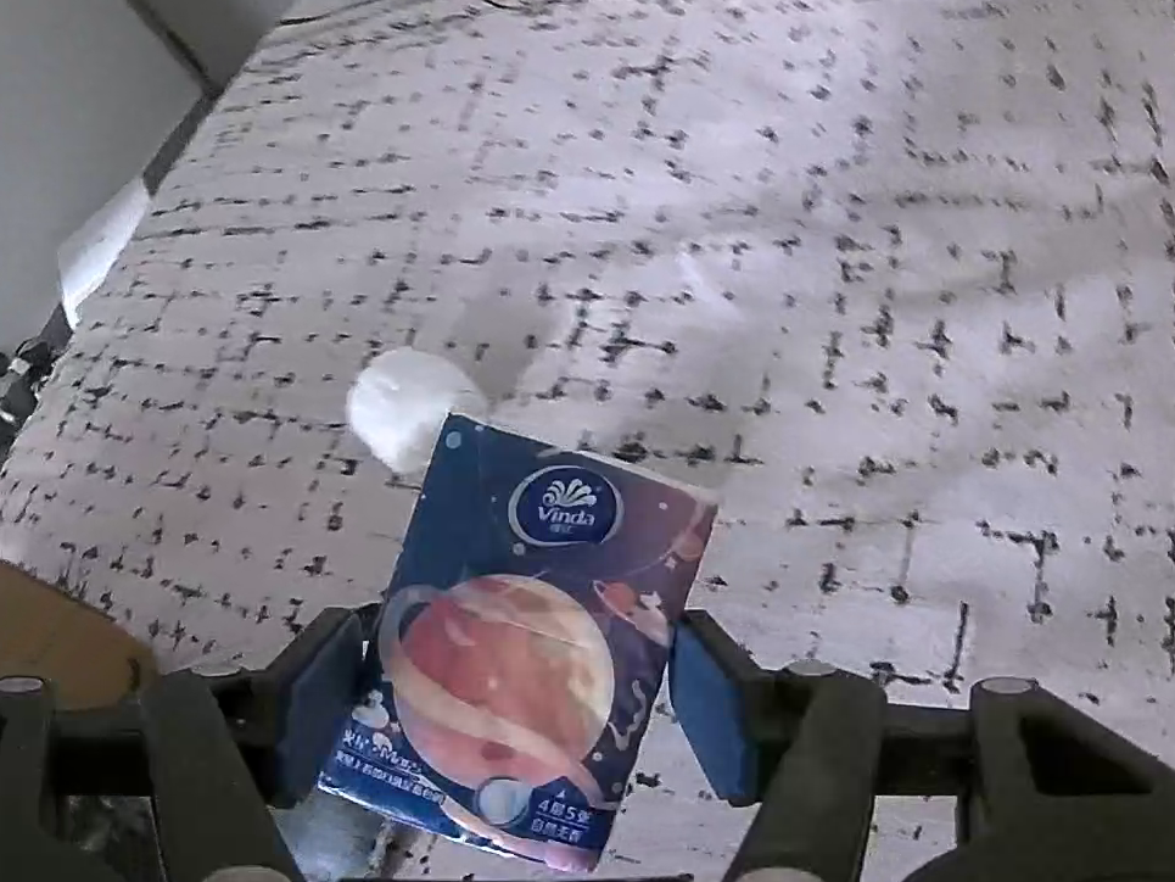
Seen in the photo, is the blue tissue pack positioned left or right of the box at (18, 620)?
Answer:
Right.
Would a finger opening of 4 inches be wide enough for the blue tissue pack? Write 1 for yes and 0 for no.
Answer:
1
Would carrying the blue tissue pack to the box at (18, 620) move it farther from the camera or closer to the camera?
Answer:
Farther.
